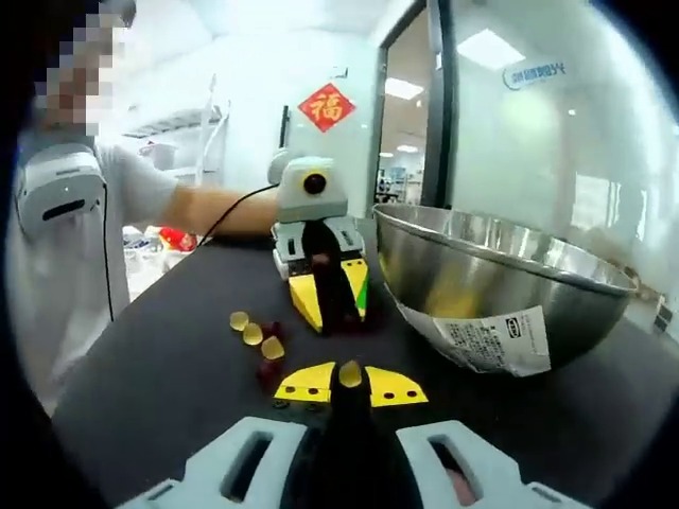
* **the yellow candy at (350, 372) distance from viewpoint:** 10.8 centimeters.
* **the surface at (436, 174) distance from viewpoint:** 79.1 centimeters.
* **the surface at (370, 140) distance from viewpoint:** 161.8 centimeters.
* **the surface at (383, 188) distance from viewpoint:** 181.4 centimeters.
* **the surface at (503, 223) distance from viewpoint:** 17.7 centimeters.
